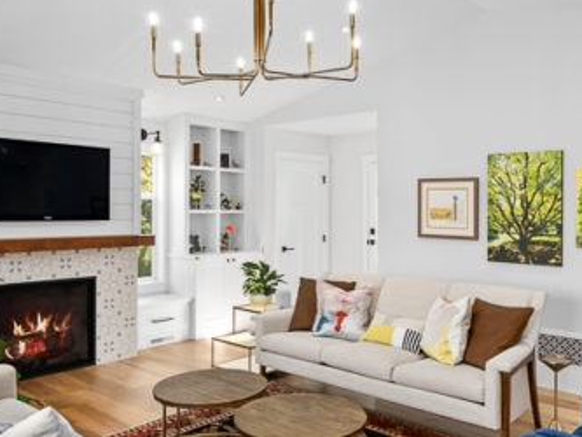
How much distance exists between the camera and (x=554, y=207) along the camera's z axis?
4360 millimetres

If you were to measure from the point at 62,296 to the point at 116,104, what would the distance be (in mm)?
1675

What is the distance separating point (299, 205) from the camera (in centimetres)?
697

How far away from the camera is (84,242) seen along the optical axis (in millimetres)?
4884

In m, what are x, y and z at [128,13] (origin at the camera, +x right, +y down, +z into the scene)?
(-1.05, -1.34, 3.93)

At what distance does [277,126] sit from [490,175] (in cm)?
265

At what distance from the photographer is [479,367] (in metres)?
3.40

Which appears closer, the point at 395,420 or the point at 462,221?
the point at 395,420

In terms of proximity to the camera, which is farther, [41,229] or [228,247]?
[228,247]

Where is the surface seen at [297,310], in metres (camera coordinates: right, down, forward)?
(0.06, 0.70, 4.53)

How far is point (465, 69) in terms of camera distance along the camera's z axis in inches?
190

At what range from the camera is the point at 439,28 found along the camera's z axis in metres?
4.89

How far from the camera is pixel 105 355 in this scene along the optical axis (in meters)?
5.15

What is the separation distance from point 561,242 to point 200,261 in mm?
3389

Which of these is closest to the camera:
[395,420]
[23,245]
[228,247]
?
[395,420]

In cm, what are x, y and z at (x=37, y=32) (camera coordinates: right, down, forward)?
(-168, -123, 403)

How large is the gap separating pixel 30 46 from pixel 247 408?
2.94 metres

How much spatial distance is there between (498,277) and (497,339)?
133 centimetres

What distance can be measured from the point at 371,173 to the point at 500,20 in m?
2.64

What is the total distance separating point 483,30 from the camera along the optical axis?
15.5ft

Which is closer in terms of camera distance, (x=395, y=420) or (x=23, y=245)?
(x=395, y=420)

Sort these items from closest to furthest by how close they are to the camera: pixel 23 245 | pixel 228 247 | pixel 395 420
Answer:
1. pixel 395 420
2. pixel 23 245
3. pixel 228 247

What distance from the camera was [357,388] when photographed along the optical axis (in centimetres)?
373
